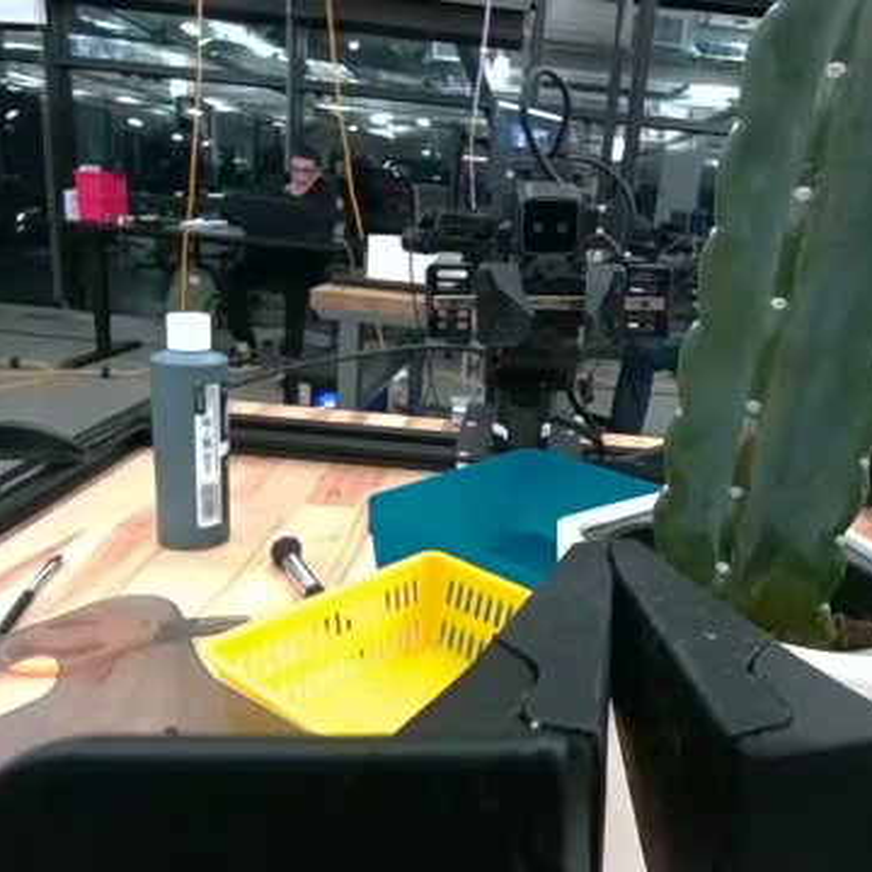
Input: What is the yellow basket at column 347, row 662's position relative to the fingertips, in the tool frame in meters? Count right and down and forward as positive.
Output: -0.113, 0.193, 0.250
